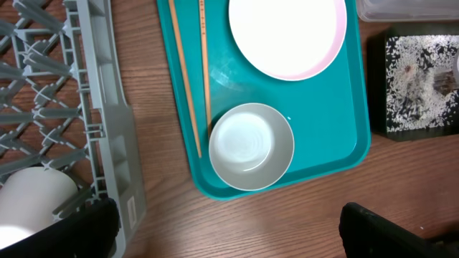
Suppose the left side of the image were blacked out. Would the part of the dish rack at x=93, y=49 be hidden? -> yes
If the goal is to get the dish rack at x=93, y=49 farther from the photo's vertical midline, should I tap its right or left side? -> right
